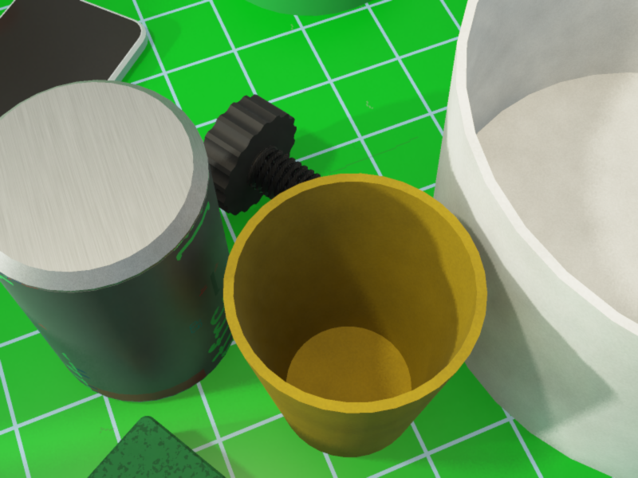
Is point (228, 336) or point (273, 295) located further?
point (228, 336)

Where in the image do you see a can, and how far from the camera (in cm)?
(114, 237), 25.0 cm

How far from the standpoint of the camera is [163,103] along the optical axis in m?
0.27

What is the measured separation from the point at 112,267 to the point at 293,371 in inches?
4.54

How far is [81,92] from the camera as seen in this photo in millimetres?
274

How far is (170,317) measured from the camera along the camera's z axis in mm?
282

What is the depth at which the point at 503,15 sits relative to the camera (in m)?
0.33

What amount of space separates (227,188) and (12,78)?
0.430ft

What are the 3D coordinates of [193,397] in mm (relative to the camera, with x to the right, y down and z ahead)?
(-49, 62, 341)

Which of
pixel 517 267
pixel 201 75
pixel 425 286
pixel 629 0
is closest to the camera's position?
pixel 517 267

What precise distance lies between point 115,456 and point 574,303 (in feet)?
0.54

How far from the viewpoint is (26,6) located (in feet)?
1.40

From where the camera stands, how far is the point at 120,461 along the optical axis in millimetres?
303

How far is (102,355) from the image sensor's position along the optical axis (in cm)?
29.2

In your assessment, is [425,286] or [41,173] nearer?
[41,173]

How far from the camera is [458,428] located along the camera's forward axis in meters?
0.34

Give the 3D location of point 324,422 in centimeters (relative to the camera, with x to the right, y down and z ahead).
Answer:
(0.2, 5.5, 26.2)

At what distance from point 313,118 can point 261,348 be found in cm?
14.3
